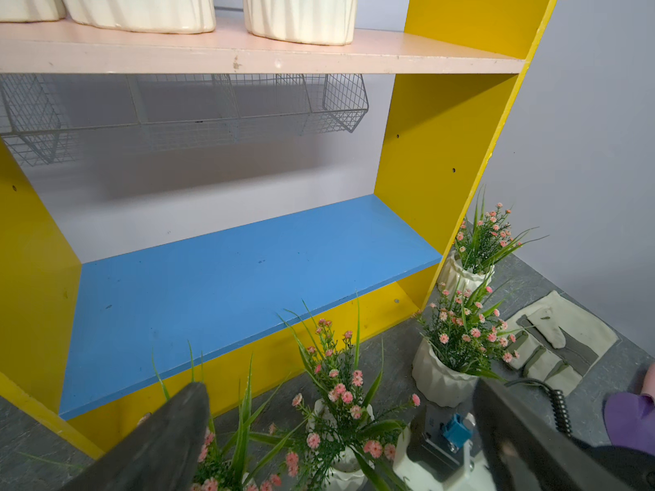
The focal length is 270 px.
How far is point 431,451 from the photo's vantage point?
189 mm

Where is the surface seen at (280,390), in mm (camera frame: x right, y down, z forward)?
(-70, 206, 422)

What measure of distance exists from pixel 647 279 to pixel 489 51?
1.881 ft

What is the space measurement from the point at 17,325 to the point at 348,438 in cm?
30.0

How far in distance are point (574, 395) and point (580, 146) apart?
471 millimetres

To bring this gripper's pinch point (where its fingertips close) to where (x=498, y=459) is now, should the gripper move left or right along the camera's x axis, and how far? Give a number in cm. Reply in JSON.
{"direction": "right", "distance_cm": 5.0}

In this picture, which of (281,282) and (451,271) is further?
(451,271)

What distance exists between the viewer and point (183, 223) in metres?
0.62

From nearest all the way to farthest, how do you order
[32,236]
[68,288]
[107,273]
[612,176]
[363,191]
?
[32,236] → [68,288] → [107,273] → [612,176] → [363,191]

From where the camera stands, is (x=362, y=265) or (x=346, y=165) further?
(x=346, y=165)

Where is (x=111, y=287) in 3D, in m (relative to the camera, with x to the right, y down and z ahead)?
(-0.274, 0.050, 0.361)

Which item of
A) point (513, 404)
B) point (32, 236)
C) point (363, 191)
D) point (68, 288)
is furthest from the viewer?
point (363, 191)

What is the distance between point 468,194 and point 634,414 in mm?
408

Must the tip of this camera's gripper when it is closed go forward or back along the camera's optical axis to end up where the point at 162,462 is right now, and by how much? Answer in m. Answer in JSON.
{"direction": "back", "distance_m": 0.024}

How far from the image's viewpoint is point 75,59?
5.36 inches

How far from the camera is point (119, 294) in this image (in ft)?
1.16

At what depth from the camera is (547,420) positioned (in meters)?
0.41

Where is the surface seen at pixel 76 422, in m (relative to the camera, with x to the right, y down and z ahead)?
(-0.245, 0.162, 0.279)

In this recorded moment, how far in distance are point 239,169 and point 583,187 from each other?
0.75 metres

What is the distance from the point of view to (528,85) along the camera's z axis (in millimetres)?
631

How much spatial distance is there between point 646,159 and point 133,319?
871mm

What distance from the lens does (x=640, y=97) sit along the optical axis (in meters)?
0.48

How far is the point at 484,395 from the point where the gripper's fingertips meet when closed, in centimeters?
4.9

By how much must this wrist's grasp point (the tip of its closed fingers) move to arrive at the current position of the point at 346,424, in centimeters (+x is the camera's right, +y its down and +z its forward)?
(1.6, 11.5, 17.7)

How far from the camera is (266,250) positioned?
1.412 feet

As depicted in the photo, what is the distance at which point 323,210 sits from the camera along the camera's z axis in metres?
0.52

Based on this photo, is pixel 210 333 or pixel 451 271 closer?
pixel 210 333
